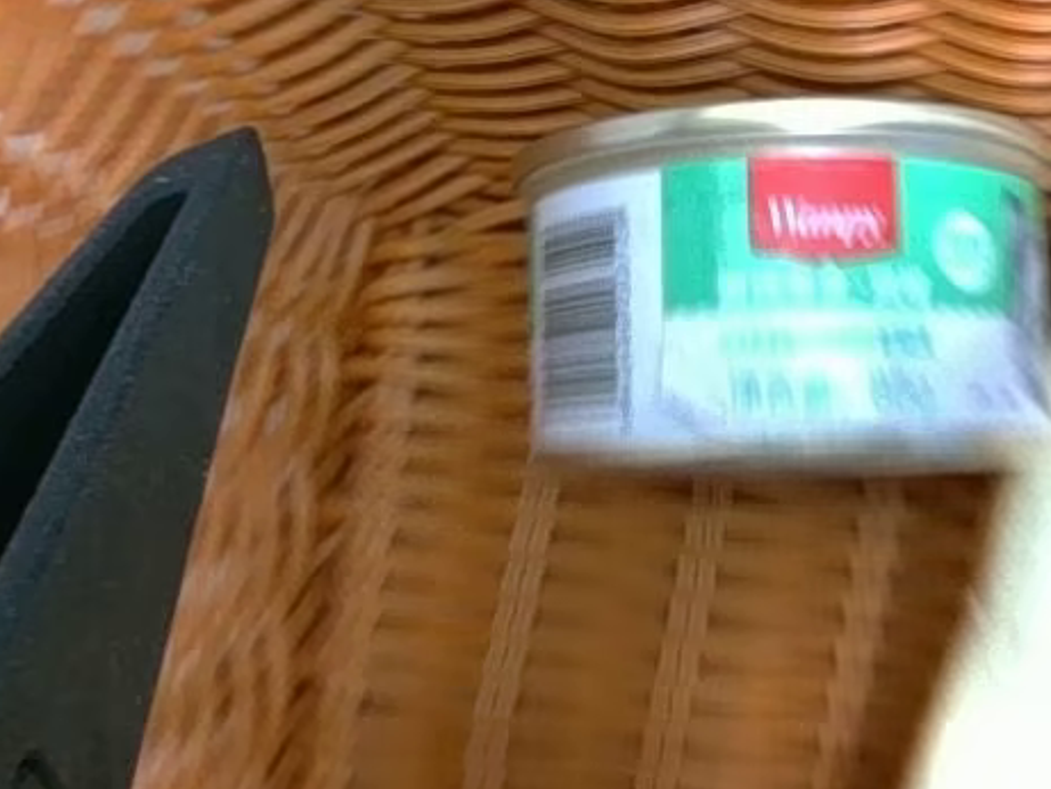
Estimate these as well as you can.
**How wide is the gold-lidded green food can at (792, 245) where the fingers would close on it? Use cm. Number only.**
4.7

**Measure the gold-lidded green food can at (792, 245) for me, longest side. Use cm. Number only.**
7.0

